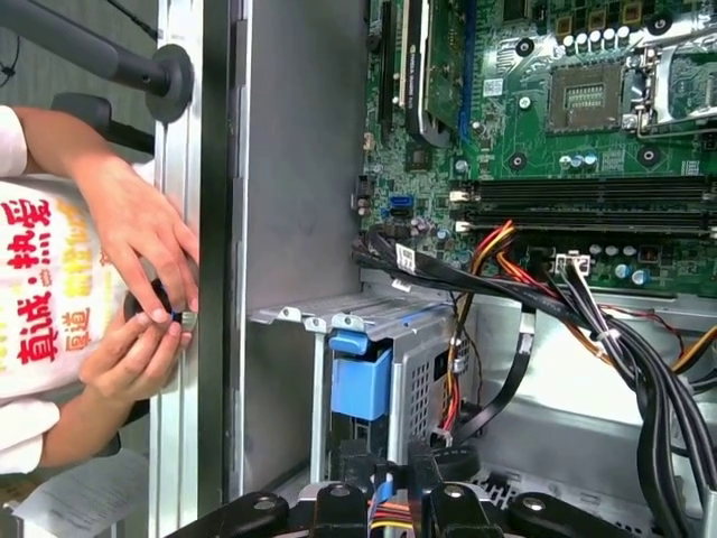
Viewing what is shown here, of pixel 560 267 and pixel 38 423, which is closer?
pixel 560 267

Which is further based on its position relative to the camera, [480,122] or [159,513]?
[159,513]

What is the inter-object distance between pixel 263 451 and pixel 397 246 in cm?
15.0

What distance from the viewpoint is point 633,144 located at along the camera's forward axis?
0.263 meters

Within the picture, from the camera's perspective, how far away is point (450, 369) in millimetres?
269

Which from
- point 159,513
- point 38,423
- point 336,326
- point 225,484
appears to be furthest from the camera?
point 38,423

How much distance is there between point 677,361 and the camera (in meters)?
0.242

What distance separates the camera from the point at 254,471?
26.6 cm

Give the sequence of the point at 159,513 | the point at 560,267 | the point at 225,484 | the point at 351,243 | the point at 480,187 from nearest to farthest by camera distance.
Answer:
the point at 225,484 → the point at 560,267 → the point at 480,187 → the point at 351,243 → the point at 159,513

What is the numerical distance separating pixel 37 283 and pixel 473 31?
606 mm

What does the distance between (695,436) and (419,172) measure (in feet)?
0.741

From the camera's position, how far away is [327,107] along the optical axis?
0.309m

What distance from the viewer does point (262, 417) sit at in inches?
10.82

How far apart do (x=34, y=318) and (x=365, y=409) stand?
1.920 feet

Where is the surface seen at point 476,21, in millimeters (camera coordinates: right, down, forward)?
(83, -173, 304)

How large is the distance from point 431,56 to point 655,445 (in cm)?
22.4

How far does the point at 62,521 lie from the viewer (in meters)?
0.922

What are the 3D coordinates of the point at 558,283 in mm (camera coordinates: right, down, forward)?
(122, 6, 267)

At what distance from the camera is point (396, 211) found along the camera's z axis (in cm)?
33.4

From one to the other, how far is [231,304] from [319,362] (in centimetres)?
5.4

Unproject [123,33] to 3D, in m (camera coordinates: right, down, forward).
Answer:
(-0.859, -0.888, 1.624)

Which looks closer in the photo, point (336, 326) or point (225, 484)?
point (336, 326)

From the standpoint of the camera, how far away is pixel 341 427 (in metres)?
0.216
